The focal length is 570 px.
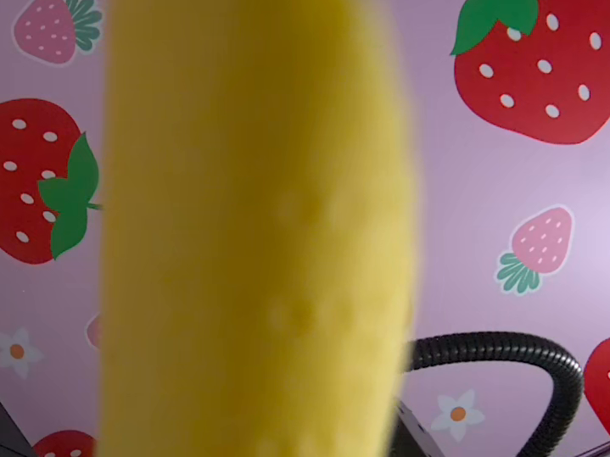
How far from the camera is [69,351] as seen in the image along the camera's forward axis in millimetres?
652

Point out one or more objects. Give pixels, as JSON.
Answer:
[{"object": "roll", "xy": [251, 351]}]

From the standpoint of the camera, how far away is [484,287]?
0.696 meters

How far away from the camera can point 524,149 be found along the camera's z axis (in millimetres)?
678

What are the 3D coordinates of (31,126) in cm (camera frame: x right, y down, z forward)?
(-30.7, -10.5, 62.5)

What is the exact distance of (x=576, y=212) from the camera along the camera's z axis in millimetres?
693

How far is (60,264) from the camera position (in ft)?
2.103

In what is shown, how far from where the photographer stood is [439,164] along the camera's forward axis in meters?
0.673

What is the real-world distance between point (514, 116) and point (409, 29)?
0.139 meters

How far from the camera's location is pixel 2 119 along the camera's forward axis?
2.040 ft

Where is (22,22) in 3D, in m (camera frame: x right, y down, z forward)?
(-0.304, -0.202, 0.617)

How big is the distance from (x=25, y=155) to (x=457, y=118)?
0.470 m

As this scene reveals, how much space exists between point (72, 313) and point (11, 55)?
27.1cm

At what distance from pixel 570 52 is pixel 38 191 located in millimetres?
573

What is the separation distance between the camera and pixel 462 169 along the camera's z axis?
0.676 m
